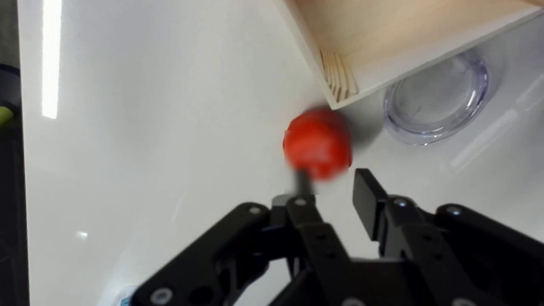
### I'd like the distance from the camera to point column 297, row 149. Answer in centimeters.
~23.5 cm.

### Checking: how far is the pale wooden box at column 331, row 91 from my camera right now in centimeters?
~17.8 cm.

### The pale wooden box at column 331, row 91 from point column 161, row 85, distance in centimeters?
~15.1 cm.

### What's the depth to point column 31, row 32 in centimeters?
~23.8 cm.

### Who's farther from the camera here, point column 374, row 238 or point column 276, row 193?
Point column 276, row 193.

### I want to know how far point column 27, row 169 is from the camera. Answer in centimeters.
~33.0 cm.

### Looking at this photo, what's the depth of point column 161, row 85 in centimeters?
~25.8 cm.

